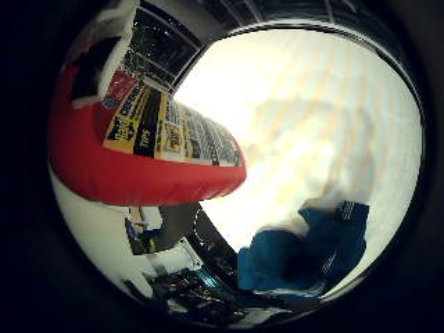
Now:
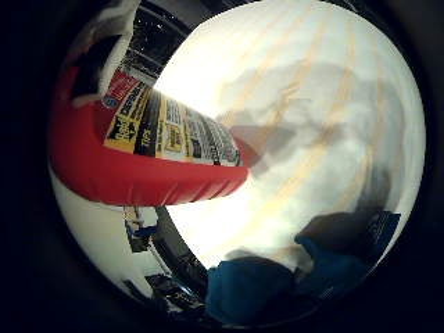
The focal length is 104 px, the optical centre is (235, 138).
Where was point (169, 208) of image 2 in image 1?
[207, 206]
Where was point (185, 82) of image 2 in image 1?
[217, 109]
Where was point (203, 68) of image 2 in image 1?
[234, 101]
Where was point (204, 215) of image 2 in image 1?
[242, 205]
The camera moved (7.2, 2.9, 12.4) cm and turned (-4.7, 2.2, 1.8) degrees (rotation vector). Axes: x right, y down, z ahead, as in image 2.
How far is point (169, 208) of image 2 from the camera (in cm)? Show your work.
Match in image 1: (207, 206)
Lens distortion: too large to triangulate
Depth by eye ≈ 21.7 cm
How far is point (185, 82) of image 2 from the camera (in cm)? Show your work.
Match in image 1: (217, 109)
Lens distortion: too large to triangulate
Depth by eye ≈ 30.8 cm
